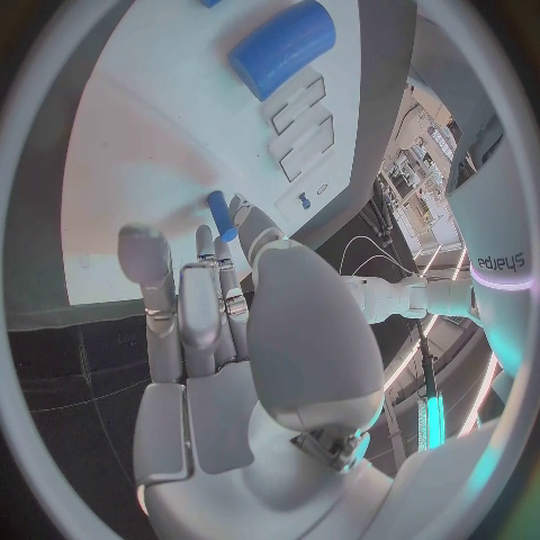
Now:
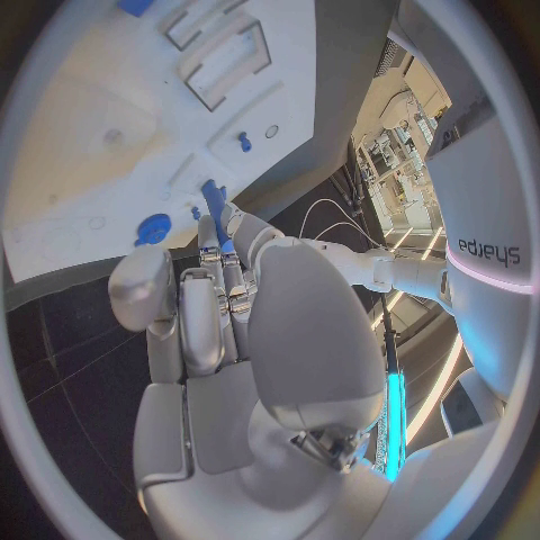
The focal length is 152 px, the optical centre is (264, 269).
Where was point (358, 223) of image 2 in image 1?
[390, 253]
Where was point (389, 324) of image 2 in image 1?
[426, 350]
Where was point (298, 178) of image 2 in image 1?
[334, 219]
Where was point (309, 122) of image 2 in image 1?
[348, 174]
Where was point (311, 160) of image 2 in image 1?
[346, 203]
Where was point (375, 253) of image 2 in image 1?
[409, 281]
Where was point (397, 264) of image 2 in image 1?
[430, 289]
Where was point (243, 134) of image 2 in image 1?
[303, 194]
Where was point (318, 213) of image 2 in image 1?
[354, 250]
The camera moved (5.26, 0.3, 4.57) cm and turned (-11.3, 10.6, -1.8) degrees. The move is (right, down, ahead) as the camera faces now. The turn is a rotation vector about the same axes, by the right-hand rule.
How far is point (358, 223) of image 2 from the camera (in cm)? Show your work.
Match in image 1: (390, 253)
Lens distortion: too large to triangulate
Depth ~ 63.6 cm
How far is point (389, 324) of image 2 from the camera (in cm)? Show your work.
Match in image 1: (426, 350)
Lens distortion: too large to triangulate
Depth ~ 51.5 cm
